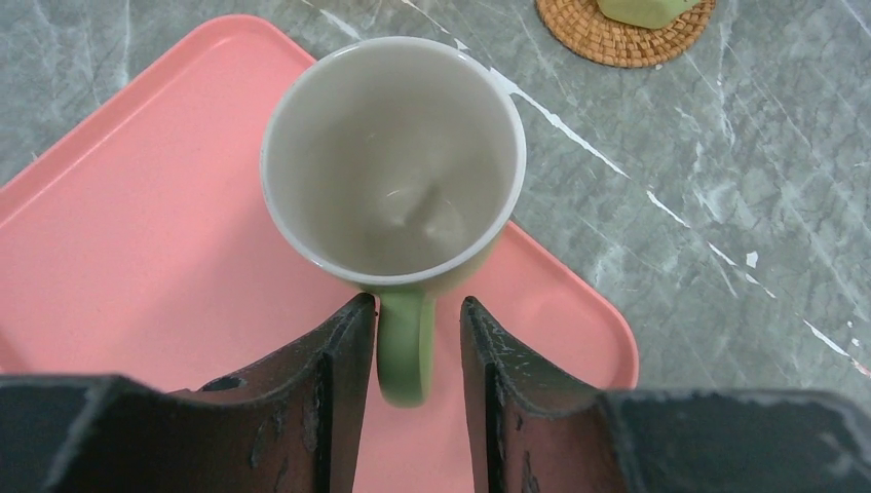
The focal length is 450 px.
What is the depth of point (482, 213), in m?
0.173
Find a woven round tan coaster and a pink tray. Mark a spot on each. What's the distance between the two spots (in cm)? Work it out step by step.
Woven round tan coaster: at (621, 45), depth: about 25.7 cm
Pink tray: at (158, 287), depth: about 22.8 cm
Offset in the image plane: about 28.8 cm
Depth offset = 25.7 - 22.8 = 2.9 cm
Distance = sqrt(offset in the image plane^2 + depth offset^2) = sqrt(28.8^2 + 2.9^2) = 28.9 cm
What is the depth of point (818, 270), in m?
0.226
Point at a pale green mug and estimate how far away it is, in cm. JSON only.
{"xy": [394, 151], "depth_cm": 17.7}
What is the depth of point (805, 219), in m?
0.233
